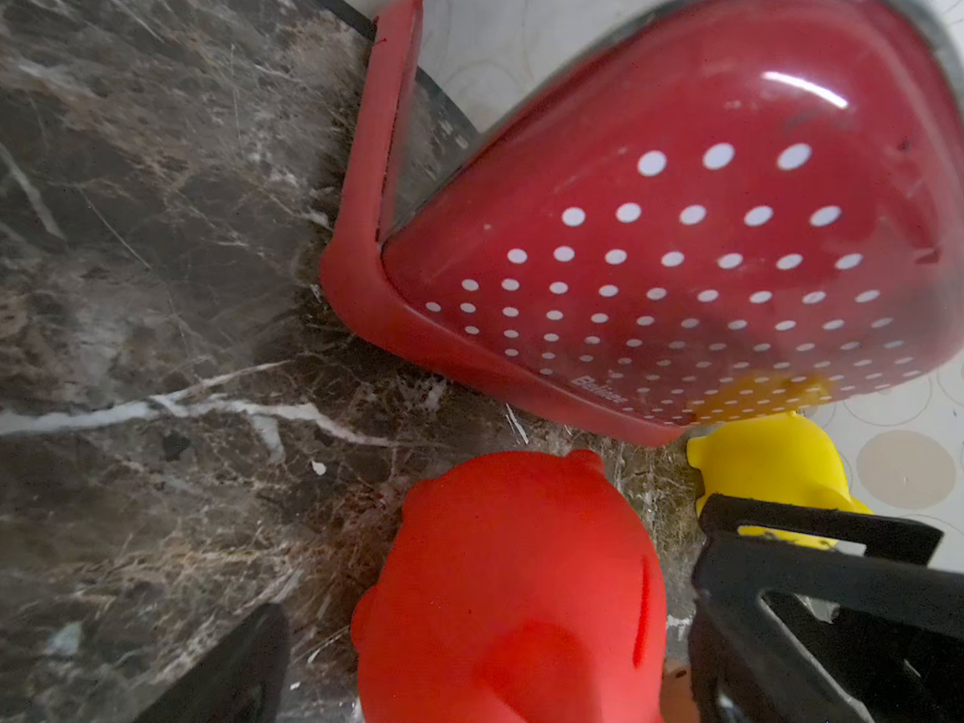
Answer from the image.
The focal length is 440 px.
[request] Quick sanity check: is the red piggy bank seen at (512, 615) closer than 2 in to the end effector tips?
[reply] yes
